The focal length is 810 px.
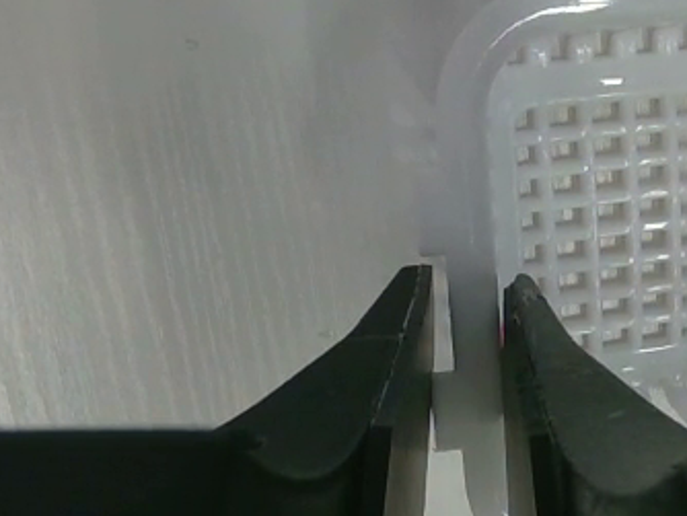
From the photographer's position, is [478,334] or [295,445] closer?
[295,445]

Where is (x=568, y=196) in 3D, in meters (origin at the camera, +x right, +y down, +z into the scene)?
(0.048, -0.013, 0.168)

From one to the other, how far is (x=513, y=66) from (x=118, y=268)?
0.09 metres

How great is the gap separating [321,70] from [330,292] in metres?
0.05

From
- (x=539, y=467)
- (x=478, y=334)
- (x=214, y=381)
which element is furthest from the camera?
(x=214, y=381)

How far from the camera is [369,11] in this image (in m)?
0.16

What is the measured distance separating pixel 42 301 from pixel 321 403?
0.327ft

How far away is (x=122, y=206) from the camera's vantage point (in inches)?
6.54

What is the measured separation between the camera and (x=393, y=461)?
74 mm

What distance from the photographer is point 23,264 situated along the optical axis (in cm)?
16.8

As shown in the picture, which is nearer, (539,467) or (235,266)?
(539,467)

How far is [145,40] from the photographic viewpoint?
0.16 meters

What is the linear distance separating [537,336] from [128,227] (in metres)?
0.09

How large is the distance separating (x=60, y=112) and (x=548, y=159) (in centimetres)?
9.7

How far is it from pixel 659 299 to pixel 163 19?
12.1cm

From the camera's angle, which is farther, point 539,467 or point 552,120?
point 552,120

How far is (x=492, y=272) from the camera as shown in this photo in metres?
0.16

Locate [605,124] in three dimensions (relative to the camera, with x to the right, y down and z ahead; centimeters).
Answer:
(5.6, -2.8, 16.4)

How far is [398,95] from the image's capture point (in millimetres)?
163

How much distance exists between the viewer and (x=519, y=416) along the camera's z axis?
0.280ft

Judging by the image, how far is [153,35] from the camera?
0.16m

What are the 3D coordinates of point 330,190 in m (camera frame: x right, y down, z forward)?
(-0.002, -0.014, 0.168)

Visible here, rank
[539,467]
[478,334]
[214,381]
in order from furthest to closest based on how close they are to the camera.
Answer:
[214,381]
[478,334]
[539,467]
